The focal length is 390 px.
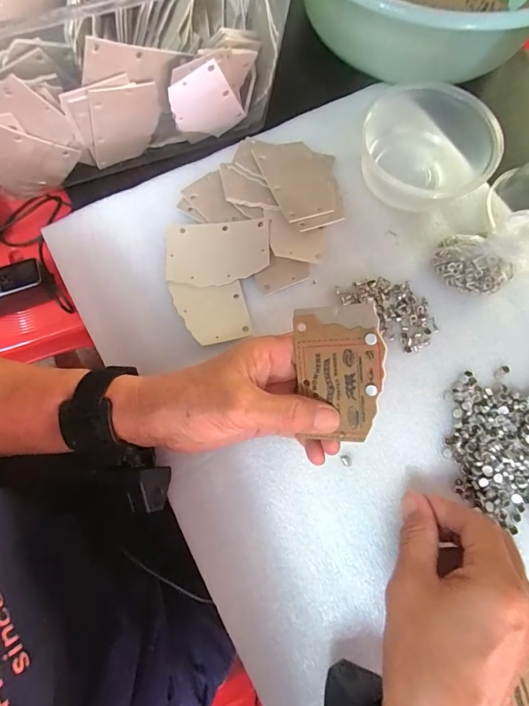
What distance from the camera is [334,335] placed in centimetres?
24.2

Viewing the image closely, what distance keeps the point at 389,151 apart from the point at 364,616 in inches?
15.01

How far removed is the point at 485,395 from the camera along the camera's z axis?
0.297 m

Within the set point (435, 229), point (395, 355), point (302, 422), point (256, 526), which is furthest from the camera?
point (435, 229)

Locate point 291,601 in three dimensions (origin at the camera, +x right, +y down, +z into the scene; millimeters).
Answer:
(18, 166, 260)

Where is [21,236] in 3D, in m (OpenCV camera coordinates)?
(-0.423, -0.203, 0.679)

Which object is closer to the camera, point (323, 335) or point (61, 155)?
point (323, 335)

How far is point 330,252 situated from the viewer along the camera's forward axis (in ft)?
1.069

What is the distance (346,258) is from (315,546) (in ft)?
0.736

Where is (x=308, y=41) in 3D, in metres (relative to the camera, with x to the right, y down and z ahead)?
(0.053, -0.376, 0.471)

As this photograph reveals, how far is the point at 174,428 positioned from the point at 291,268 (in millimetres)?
166

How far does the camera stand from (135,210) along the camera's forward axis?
34.1 centimetres

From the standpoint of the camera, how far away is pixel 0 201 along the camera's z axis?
0.707 metres

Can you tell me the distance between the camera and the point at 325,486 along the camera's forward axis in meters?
0.279

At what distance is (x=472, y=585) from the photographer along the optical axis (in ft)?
0.637

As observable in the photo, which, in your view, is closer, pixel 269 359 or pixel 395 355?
pixel 269 359

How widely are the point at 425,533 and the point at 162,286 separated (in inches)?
10.10

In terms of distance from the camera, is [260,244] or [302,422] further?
[260,244]

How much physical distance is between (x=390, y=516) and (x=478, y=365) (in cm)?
13.6

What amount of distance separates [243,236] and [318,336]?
127 mm

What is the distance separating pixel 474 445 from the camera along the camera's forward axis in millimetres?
280

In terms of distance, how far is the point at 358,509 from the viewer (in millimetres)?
276

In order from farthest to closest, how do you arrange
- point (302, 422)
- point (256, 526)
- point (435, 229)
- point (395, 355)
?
point (435, 229) > point (395, 355) > point (256, 526) > point (302, 422)
